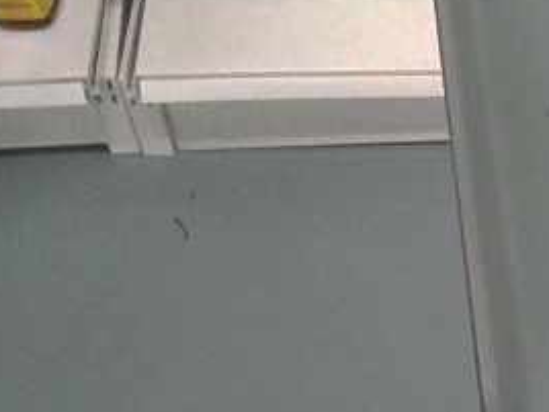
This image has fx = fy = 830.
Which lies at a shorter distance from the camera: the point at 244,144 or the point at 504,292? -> point at 504,292
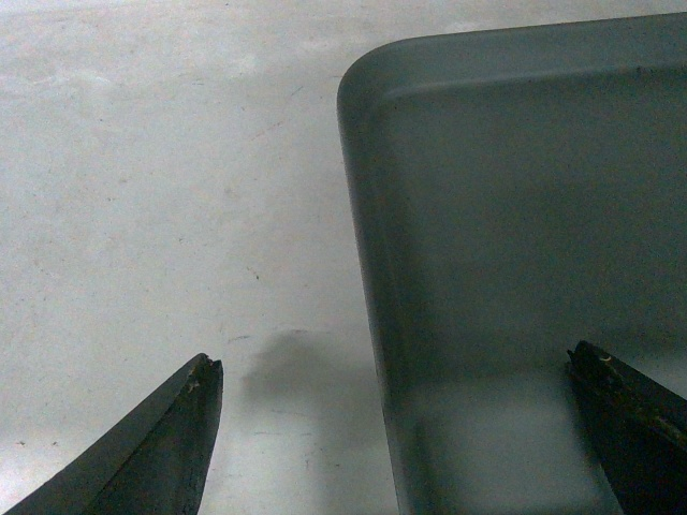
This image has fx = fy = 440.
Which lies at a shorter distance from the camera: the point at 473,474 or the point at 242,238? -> point at 473,474
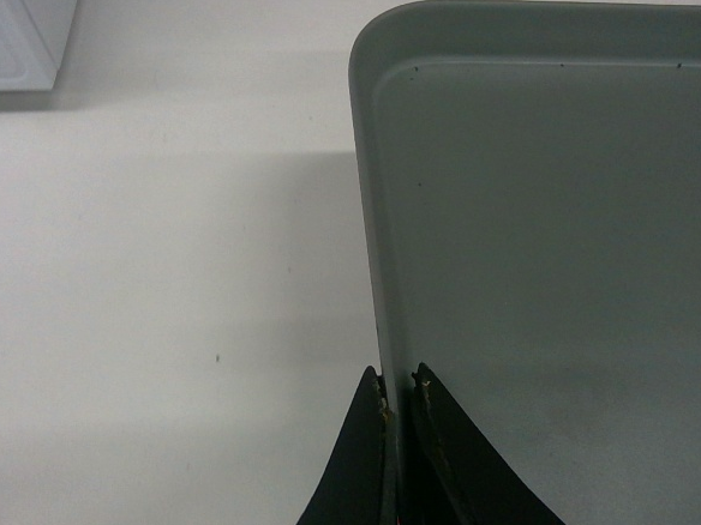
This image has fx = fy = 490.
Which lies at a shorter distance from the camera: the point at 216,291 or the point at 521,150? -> point at 521,150
